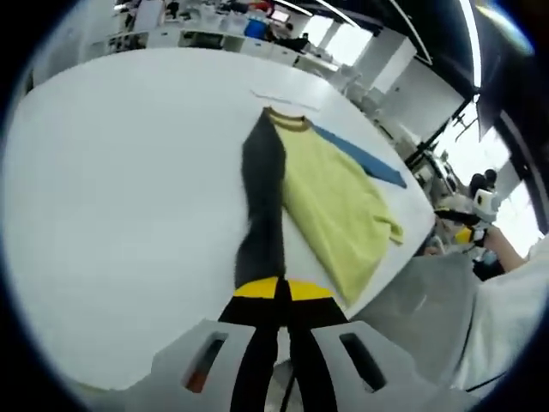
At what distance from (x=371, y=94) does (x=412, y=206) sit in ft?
12.020

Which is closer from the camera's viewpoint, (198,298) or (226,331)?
(226,331)

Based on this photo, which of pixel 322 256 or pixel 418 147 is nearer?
pixel 322 256

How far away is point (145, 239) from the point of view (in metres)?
0.163

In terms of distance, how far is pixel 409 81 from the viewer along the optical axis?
3082 millimetres

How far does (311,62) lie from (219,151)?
305.4 centimetres

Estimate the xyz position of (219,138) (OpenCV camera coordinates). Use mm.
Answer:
(-114, -115, 303)

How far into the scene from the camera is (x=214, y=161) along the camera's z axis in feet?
0.884

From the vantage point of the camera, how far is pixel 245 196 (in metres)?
0.260

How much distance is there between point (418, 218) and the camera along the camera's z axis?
0.496 metres

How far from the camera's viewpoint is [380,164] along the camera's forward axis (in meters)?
0.564

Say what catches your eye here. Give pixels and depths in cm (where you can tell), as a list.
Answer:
- white table [120, 180]
- black sleeve [264, 193]: 25.4 cm
- blue sleeve [364, 156]: 52.6 cm

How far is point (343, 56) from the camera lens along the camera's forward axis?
13.082 feet

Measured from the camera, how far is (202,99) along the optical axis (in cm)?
35.5

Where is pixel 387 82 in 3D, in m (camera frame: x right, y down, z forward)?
(2.551, -2.892, 3.161)

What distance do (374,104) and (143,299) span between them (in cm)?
398.6

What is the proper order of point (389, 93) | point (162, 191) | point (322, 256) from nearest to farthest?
point (162, 191) < point (322, 256) < point (389, 93)

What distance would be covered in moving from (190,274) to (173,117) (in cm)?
29.6
